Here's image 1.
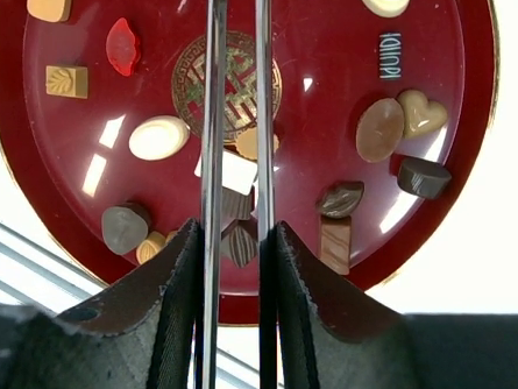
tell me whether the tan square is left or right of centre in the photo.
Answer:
left
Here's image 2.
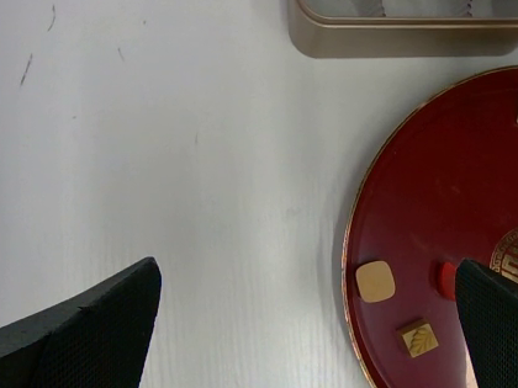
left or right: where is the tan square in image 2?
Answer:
right
